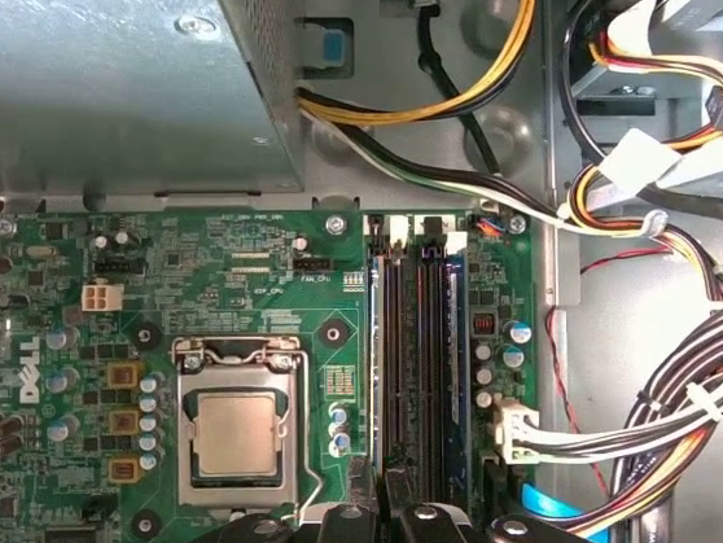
What distance is the green motherboard at (78, 335) from the camera at, in cm?
=> ~20.0cm
Distance, the green motherboard at (78, 335) to the spot at pixel (314, 84), in cm?
=> ~14.1cm
How much extra distance from the camera does the spot at pixel (415, 169) have compared with the spot at pixel (350, 509), in cm?
=> ~9.6cm
From this vantage point, how far off is the spot at pixel (197, 508), in cm?
=> ~20.0cm
The spot at pixel (395, 456) is less than 44cm from camera, true?
=> yes
